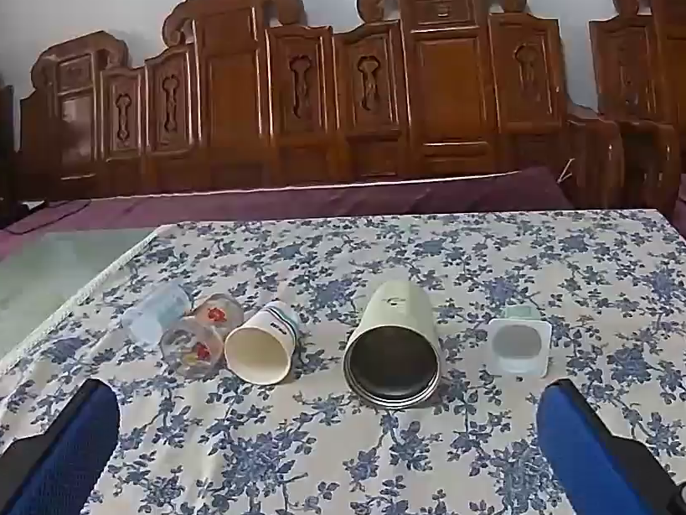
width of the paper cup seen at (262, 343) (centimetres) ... 9
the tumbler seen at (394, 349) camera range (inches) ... 20
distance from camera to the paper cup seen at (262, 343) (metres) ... 0.53
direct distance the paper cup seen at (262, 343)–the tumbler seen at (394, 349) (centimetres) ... 14
